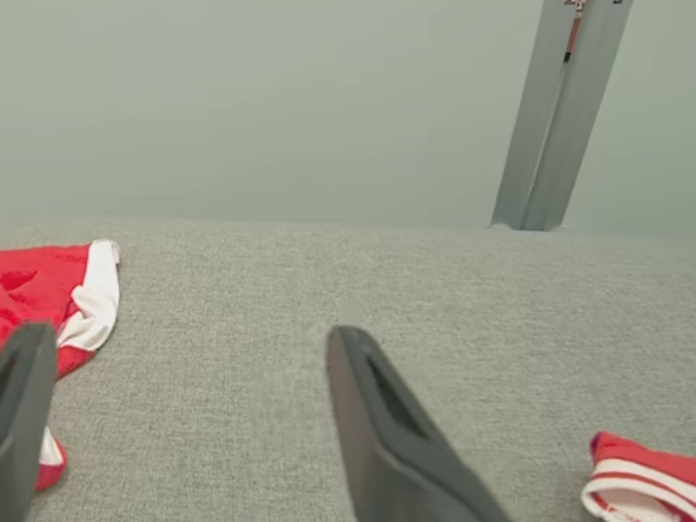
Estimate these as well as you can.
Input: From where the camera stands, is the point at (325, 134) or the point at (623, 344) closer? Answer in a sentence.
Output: Between the point at (325, 134) and the point at (623, 344), the one closer to the camera is the point at (623, 344).
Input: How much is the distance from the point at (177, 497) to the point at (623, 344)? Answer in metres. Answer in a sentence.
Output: As the crow flies, the point at (177, 497) to the point at (623, 344) is 0.225 m.
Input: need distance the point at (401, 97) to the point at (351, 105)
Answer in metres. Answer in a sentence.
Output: The Euclidean distance from the point at (401, 97) to the point at (351, 105) measures 0.049 m.
